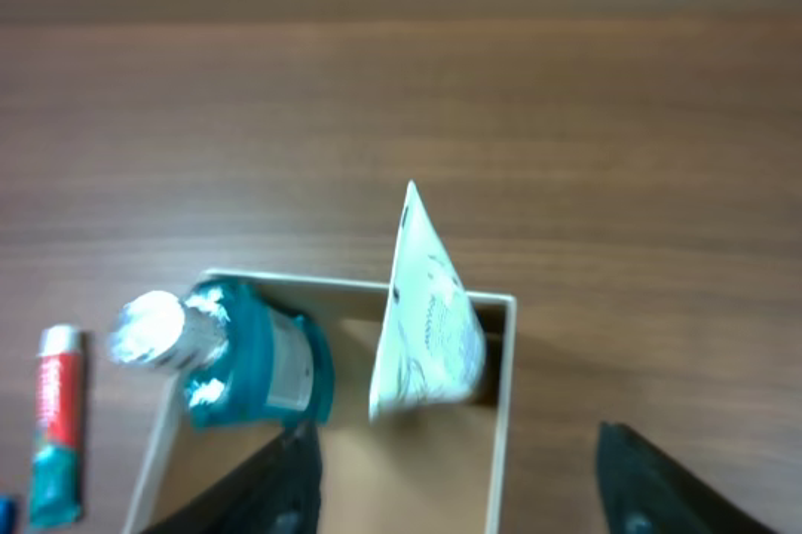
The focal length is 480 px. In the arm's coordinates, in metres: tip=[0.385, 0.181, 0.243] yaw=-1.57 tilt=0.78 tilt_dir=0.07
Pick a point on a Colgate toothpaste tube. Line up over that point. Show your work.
Colgate toothpaste tube: at (54, 496)
Where the gripper would land: (491, 441)
Gap right in the picture ≈ -0.312 m
Gap up in the picture ≈ -0.042 m
Picture right, in the arm's axes = (cos(yaw), sin(yaw)) = (cos(-1.57), sin(-1.57)) = (0.001, -1.000)
Picture up, in the arm's axes = (-sin(yaw), cos(yaw)) = (1.000, 0.001)
Move = gap right × picture right + gap up × picture up = -0.312 × (0.001, -1.000) + (-0.042) × (1.000, 0.001) = (-0.042, 0.312) m
Target = tip + move = (0.385, 0.181) + (-0.042, 0.312) = (0.343, 0.493) m
Distance to move = √((-0.042)² + 0.312²) = 0.315 m
Lined up to begin with (within 0.02 m)? 0.315 ≥ 0.02, so no
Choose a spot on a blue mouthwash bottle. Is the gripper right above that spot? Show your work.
Blue mouthwash bottle: at (245, 347)
Where the gripper would land: (491, 441)
Gap right in the picture ≈ -0.123 m
Gap up in the picture ≈ 0.042 m
Picture right, in the arm's axes = (cos(yaw), sin(yaw)) = (cos(-1.57), sin(-1.57)) = (0.001, -1.000)
Picture up, in the arm's axes = (-sin(yaw), cos(yaw)) = (1.000, 0.001)
Move = gap right × picture right + gap up × picture up = -0.123 × (0.001, -1.000) + 0.042 × (1.000, 0.001) = (0.042, 0.123) m
Target = tip + move = (0.385, 0.181) + (0.042, 0.123) = (0.427, 0.304) m
Distance to move = √(0.042² + 0.123²) = 0.130 m
Lined up (within 0.02 m)? 0.130 ≥ 0.02, so no
